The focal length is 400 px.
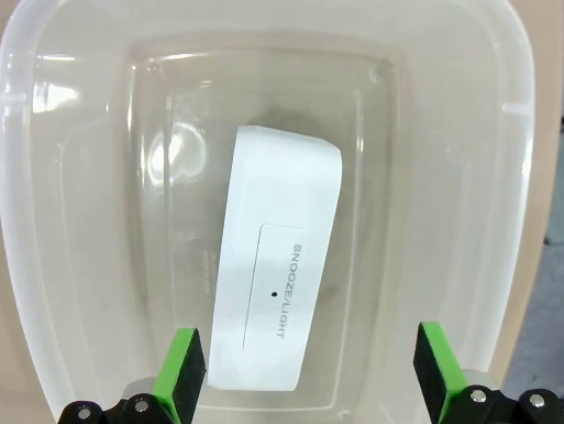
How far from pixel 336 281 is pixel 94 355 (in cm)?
15.8

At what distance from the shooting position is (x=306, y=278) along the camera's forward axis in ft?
0.65

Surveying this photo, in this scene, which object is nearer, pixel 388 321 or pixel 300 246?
pixel 300 246

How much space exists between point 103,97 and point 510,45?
0.21 meters

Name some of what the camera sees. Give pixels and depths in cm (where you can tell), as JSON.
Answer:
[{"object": "clear tub", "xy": [41, 281]}, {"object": "unwrapped clock", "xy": [279, 285], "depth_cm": 19.8}]

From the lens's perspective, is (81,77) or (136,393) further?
(81,77)

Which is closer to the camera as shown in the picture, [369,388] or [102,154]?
[102,154]

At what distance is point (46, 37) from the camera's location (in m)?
0.13

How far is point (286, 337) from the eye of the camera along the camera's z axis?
20.7 cm

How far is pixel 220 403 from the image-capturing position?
28.6 cm

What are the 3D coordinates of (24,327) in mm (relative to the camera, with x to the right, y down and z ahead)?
(-115, 50, 148)

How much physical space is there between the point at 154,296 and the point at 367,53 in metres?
0.21

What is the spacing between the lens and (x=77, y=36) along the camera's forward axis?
15.2cm

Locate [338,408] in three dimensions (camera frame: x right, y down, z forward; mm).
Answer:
(42, 151, 283)

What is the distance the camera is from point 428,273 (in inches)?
8.41

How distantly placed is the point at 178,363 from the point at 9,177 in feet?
0.33

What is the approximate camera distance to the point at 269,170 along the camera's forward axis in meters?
0.18

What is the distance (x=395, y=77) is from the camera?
22.1cm
